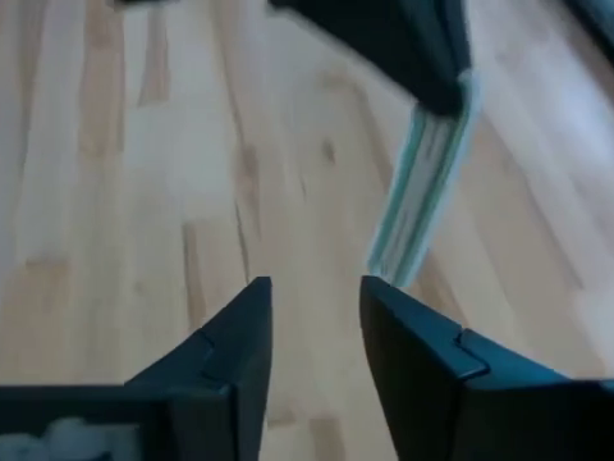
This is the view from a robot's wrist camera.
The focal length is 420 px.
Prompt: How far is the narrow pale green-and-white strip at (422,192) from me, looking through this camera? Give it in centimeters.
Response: Approximately 16.3 centimeters.

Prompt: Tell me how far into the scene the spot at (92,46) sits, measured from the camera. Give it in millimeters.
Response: 413 millimeters.

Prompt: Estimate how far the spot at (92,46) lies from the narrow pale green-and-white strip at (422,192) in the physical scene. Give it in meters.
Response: roughly 0.402 meters

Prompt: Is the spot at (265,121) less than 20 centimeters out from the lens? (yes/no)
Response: No

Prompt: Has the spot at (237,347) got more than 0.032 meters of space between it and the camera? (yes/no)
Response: Yes

